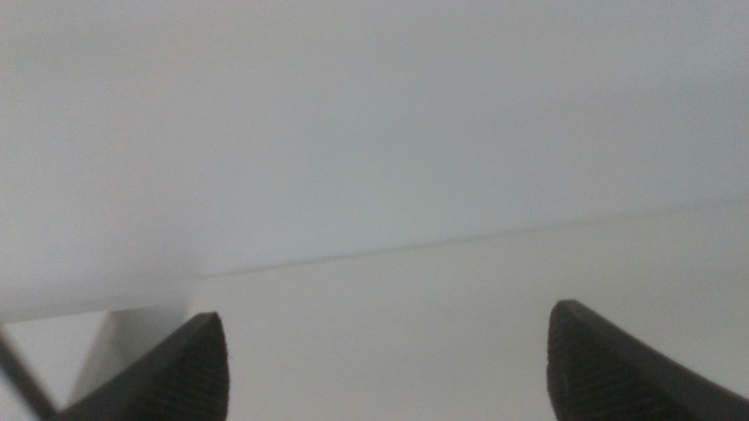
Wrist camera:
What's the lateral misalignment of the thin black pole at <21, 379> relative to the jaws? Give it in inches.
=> left 11.4
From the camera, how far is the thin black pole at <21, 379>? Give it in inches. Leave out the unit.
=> 16.8
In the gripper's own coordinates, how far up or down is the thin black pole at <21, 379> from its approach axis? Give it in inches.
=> down 8.4
